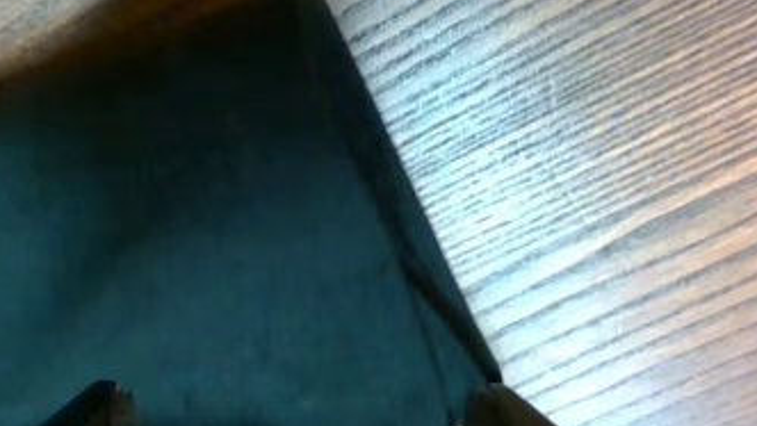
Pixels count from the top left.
> Is the gripper's aim off the black fabric at (137, 224) by no more than 2 centimeters? (yes/no)
no
> Tell me how much farther the gripper must advance to line up with the black fabric at (137, 224). Use centimetres. Number only.
7.1
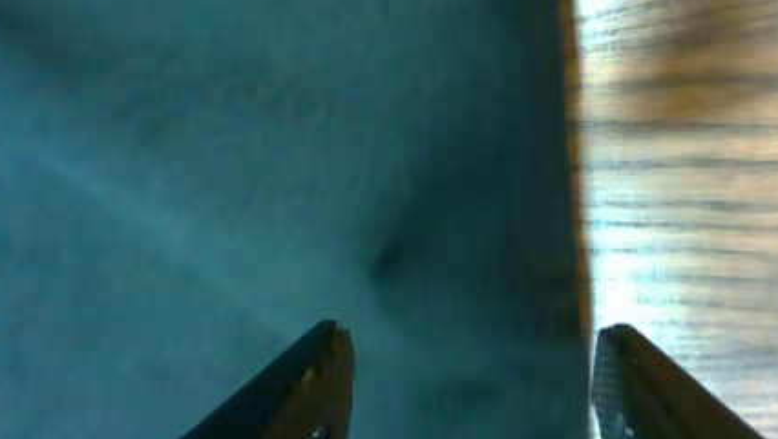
> Is the gripper's aim off the black fabric at (231, 127) by no more than 4 centimeters? (yes/no)
no
> Tell me how much farther the gripper must advance to line up with the black fabric at (231, 127). Use centimetres. Number only.
5.6
